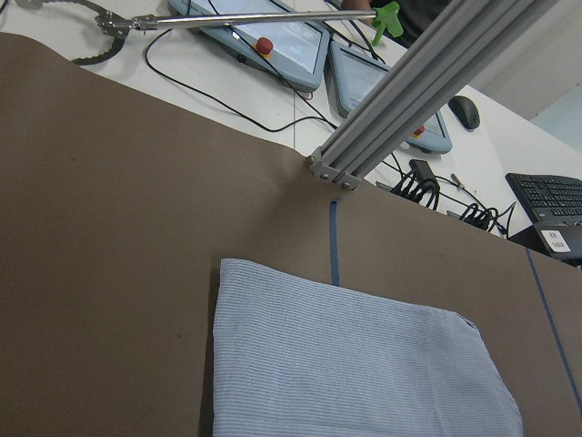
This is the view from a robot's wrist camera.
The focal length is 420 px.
The estimated depth of the point at <457, 273> from the camera is 577 mm.
The distance from the camera to the point at <308, 169> comes out to 526 mm.
The point at <110, 213> sits 364 mm from the camera.
Judging by eye, the point at <307, 55> is 817 mm from the camera.
